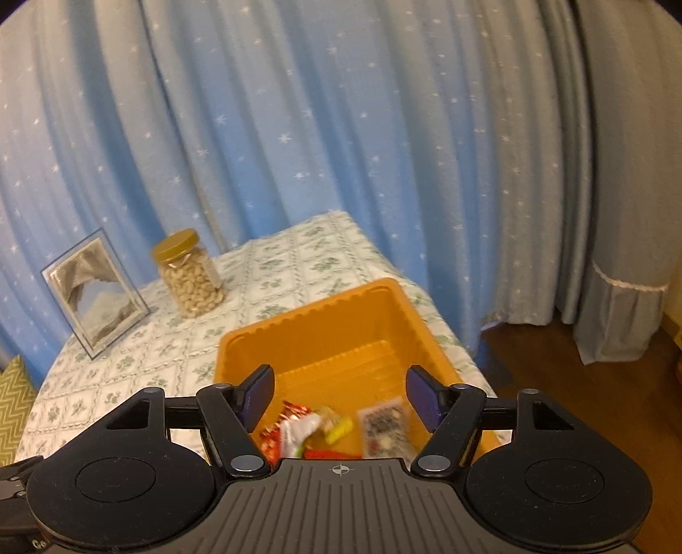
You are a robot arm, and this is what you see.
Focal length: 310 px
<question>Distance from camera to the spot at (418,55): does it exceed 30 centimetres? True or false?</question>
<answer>true</answer>
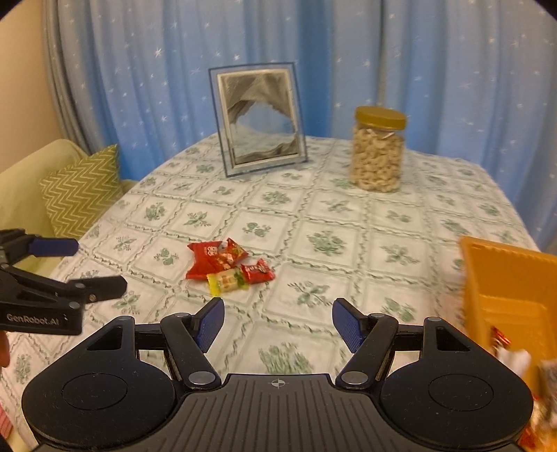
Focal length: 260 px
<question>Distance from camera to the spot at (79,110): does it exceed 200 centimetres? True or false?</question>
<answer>false</answer>
